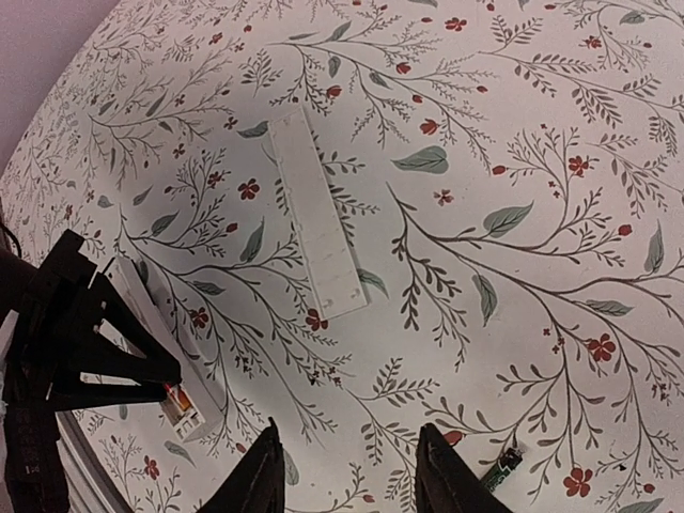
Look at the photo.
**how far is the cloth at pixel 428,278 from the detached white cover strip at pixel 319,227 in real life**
2.8 inches

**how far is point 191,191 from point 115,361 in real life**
5.8 inches

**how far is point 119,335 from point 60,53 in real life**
23.5 inches

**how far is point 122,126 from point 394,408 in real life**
14.8 inches

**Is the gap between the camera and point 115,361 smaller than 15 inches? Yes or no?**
Yes

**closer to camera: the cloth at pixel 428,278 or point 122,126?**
The cloth at pixel 428,278

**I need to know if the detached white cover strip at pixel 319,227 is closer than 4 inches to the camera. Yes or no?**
No

